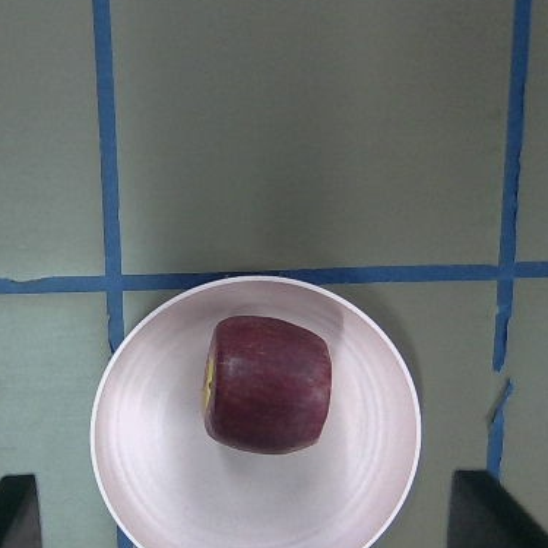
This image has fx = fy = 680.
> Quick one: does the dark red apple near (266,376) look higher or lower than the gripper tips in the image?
Higher.
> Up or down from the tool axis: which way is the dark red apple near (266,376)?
Down.
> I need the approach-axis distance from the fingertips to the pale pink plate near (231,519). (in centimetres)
25.7 centimetres.
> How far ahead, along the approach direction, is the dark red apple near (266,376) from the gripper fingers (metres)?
0.189 metres.
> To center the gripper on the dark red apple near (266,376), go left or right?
Right.
